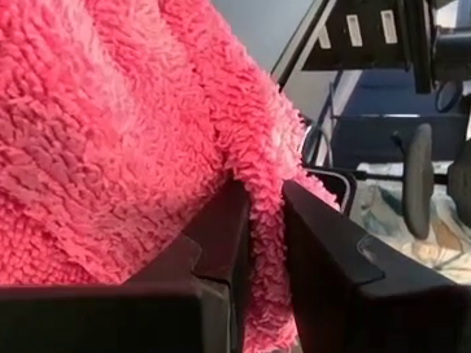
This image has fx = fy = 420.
Query: Robot, is the towel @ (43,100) under 15 centimetres from your finger tips? (Y/N)
Result: Y
